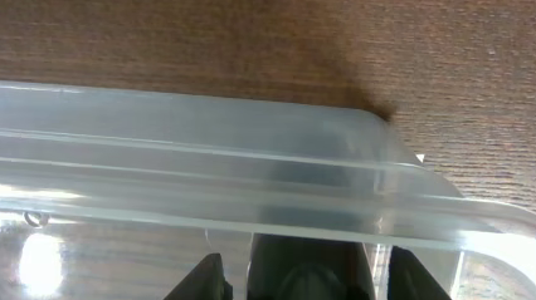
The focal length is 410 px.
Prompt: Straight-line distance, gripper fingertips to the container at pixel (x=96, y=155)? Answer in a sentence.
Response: From the end effector fingertips to the container at pixel (x=96, y=155) it is 12.0 cm.

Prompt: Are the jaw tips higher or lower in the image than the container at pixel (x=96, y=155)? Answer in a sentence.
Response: The jaw tips are lower in the image.

